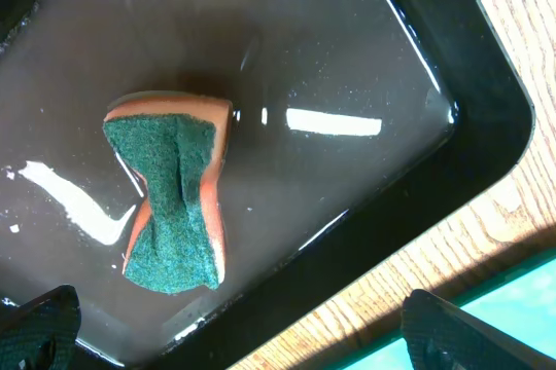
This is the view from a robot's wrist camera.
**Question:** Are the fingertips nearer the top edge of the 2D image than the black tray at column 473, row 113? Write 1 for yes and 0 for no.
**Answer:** 0.

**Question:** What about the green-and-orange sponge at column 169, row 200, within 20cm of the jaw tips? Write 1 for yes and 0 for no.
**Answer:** 1

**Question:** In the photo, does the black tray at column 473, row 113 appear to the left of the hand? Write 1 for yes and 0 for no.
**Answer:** 0

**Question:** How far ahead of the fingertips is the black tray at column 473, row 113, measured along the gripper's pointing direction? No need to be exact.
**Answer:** Approx. 8cm.

